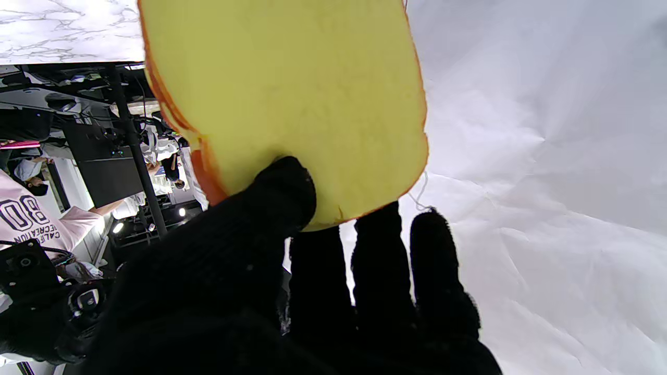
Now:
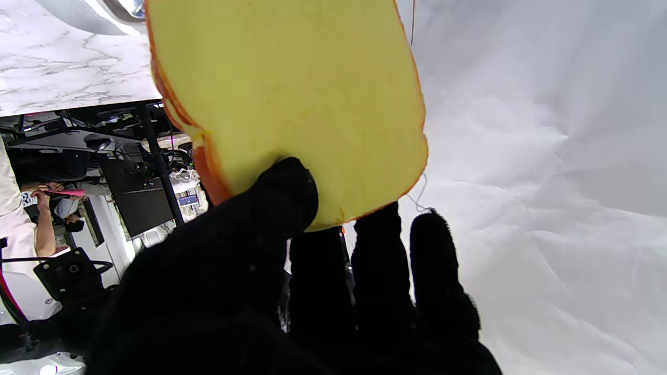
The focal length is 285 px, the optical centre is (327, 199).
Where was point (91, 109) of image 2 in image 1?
[54, 66]
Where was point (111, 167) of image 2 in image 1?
[75, 132]
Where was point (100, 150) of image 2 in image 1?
[64, 111]
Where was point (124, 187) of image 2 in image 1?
[89, 155]
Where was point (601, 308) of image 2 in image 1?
[555, 305]
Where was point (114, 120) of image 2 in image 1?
[80, 79]
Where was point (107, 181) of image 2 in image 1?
[70, 146]
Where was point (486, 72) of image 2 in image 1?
[474, 66]
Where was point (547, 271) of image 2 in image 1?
[511, 267]
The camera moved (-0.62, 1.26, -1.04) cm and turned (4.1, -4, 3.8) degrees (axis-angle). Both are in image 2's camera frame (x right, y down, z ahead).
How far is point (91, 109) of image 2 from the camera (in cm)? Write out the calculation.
Match in image 1: (54, 66)
Lens distortion: small
Without the rotation = (54, 66) rotated by (-4.1, 4, -3.8) degrees = (90, 113)
Shift in y = 113 − 109 = 4 px, too small to triangulate
Estimated depth ≈ 106.3 cm
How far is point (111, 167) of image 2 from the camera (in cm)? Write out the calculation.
Match in image 1: (75, 132)
Lens distortion: small
Without the rotation = (75, 132) rotated by (-4.1, 4, -3.8) degrees = (108, 171)
Shift in y = 171 − 167 = 4 px, too small to triangulate
Estimated depth ≈ 104.6 cm
